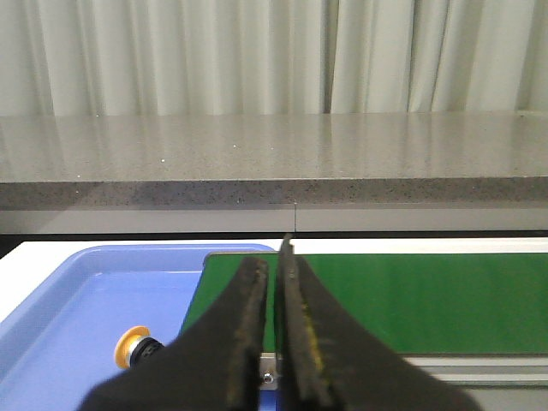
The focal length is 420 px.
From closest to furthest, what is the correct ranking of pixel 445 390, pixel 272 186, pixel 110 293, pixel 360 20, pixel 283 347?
1. pixel 445 390
2. pixel 283 347
3. pixel 110 293
4. pixel 272 186
5. pixel 360 20

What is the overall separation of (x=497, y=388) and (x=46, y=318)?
0.424 meters

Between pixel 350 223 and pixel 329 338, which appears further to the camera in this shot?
pixel 350 223

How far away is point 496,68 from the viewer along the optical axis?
114.9cm

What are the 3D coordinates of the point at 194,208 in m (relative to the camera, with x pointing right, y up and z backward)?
(-0.120, -0.033, -0.631)

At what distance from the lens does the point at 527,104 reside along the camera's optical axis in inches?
46.79

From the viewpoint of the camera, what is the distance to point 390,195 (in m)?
0.609

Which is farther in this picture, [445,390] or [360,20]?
[360,20]

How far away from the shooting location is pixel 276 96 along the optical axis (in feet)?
3.882

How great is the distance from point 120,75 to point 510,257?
1.057 meters

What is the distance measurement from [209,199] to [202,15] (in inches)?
27.23

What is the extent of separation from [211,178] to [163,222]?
0.345ft

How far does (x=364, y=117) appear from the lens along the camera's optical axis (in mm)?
1108

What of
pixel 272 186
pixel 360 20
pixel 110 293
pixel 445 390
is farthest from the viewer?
pixel 360 20

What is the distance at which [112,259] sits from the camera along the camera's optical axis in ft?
1.789

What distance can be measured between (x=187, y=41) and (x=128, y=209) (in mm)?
682

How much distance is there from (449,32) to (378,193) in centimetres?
71.8

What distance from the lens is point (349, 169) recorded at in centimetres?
64.6

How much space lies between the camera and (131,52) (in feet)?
3.818

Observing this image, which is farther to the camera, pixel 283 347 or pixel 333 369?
pixel 283 347

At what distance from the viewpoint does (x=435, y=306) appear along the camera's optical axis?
350mm

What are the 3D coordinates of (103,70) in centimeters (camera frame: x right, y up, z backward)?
(-46.0, 31.0, -113.3)

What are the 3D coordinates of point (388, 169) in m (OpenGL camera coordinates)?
(0.173, 0.026, -0.641)
